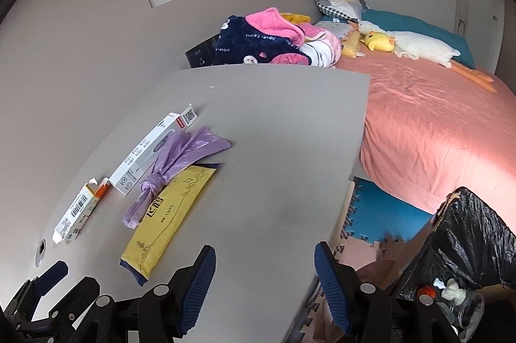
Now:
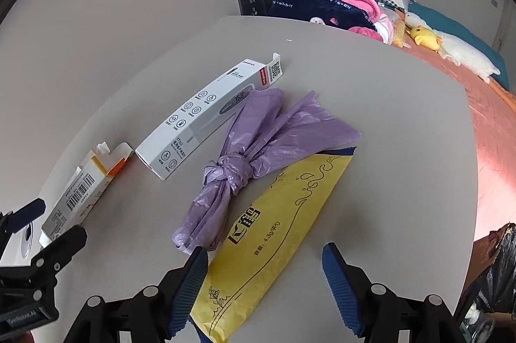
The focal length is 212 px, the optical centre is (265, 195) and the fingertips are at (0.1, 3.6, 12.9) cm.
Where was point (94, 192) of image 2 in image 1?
[88, 206]
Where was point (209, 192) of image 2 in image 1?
[142, 195]
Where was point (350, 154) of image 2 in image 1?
[215, 167]
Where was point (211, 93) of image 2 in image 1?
[147, 140]
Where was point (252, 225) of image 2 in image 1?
[159, 207]
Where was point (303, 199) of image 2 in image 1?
[186, 193]
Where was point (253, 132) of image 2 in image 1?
[164, 159]
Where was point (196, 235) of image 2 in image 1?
[132, 216]
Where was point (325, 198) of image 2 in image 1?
[197, 193]
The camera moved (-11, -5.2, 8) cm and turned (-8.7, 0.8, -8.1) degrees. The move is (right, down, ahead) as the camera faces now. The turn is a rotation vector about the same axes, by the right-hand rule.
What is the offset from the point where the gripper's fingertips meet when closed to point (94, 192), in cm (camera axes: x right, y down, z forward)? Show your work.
In image 1: (88, 206)
Lens distortion: too large to triangulate
Depth by eye ~ 14.1 cm
Right of the camera ~ -15.0 cm
Down from the camera ~ -0.3 cm
From the fingertips = (right, down, depth) - fingertips = (-15.0, -0.3, 14.1) - (0.1, 3.6, 12.9) = (-15.1, -3.9, 1.2) cm
Would the fingertips close on that exact spot? no
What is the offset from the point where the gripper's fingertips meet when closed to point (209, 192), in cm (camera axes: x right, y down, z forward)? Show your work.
In image 1: (142, 195)
Lens distortion: too large to triangulate
Depth by eye ~ 13.3 cm
Right of the camera = (x - centre x) * depth / focal length = (209 - 265) * 13.3 / 212 = -3.5 cm
Down from the camera = (y - centre y) * depth / focal length = (192 - 195) * 13.3 / 212 = -0.2 cm
From the fingertips = (right, down, depth) - fingertips = (-3.5, -0.2, 13.3) - (0.1, 3.6, 12.9) = (-3.6, -3.8, 0.4) cm
Would the fingertips close on that exact spot? no
